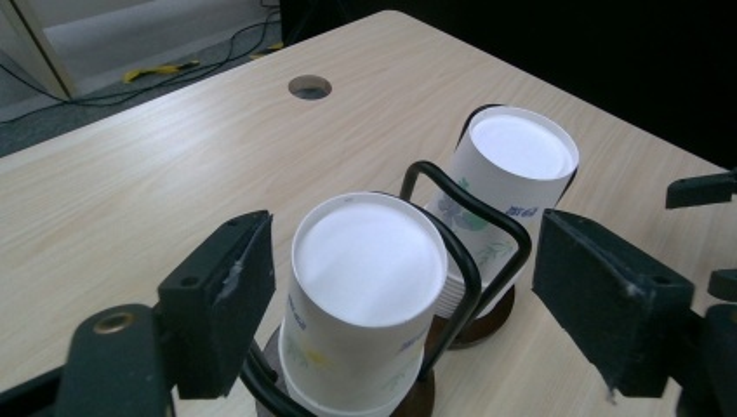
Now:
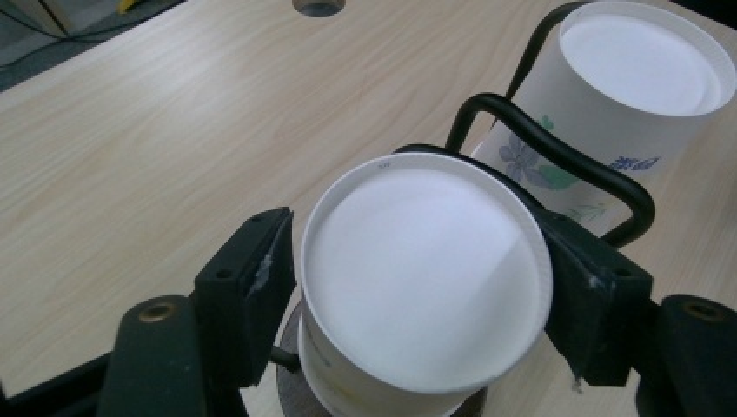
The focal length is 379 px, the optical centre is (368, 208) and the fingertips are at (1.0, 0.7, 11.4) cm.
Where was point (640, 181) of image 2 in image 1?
[523, 223]
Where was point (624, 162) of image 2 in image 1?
[515, 210]
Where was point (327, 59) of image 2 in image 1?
[314, 133]
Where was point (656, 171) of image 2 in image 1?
[537, 217]
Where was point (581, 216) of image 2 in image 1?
[495, 252]
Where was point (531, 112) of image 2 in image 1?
[453, 175]
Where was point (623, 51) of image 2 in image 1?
[513, 138]
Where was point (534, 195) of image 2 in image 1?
[455, 233]
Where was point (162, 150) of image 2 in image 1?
[169, 198]
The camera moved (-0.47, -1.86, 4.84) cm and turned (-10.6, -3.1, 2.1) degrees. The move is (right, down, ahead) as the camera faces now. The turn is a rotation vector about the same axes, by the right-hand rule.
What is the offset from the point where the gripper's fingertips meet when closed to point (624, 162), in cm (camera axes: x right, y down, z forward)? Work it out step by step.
In image 1: (515, 210)
Lens distortion: small
With the camera's turn undone = (515, 210) rotated by (10.6, 3.1, -2.1) degrees = (541, 132)
Disparity in x = 541 - 624 = -83 px
Pixels from centre = 541 - 368 = 173 px
Depth = (focal length · move right - pixels from centre · move ahead) / disparity = (379 · (-0.47) - 173 · 4.84) / (-83) = (-178.13 - 837.32) / (-83) = -1015.45 / (-83) = 12.2 cm
Right of the camera = (x - centre x) · depth / focal length = (624 - 368) · 12.2 / 379 = 8.2 cm
Down from the camera = (y - centre y) · depth / focal length = (162 - 208) · 12.2 / 379 = -1.5 cm
From the fingertips = (right, down, depth) - fingertips = (8.2, -1.5, 12.2) - (1.0, 0.7, 11.4) = (7.2, -2.2, 0.8) cm
Between the fingers? no
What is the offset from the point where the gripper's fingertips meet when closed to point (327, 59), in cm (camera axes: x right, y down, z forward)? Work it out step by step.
In image 1: (314, 133)
Lens distortion: small
With the camera's turn undone = (314, 133) rotated by (10.6, 3.1, -2.1) degrees = (328, 59)
Disparity in x = 328 - 327 = 1 px, too small to triangulate
Depth ≈ 31.2 cm
Right of the camera = (x - centre x) · depth / focal length = (327 - 368) · 31.2 / 379 = -3.4 cm
Down from the camera = (y - centre y) · depth / focal length = (59 - 208) · 31.2 / 379 = -12.3 cm
From the fingertips = (right, down, depth) - fingertips = (-3.4, -12.3, 31.2) - (1.0, 0.7, 11.4) = (-4.4, -13.0, 19.8) cm
Between the fingers? no
